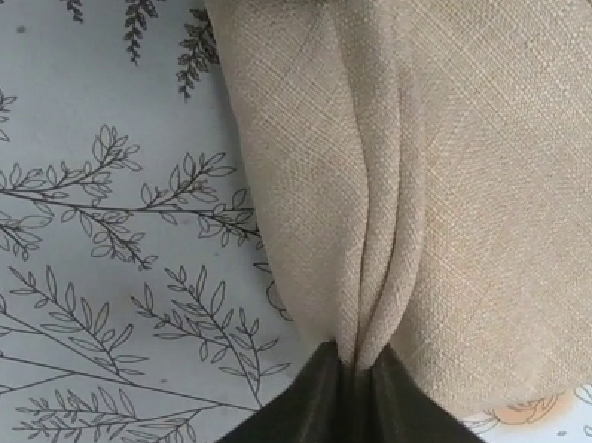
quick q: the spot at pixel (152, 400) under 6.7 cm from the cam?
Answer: nope
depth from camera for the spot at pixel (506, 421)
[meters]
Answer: That's 0.182 m.
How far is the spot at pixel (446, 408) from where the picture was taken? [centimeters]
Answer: It's about 15.2 cm away.
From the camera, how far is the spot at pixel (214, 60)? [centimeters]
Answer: 13.6 cm.
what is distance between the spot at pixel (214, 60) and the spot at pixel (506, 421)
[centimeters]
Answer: I get 14.2 cm.
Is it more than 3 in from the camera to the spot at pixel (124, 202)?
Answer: yep
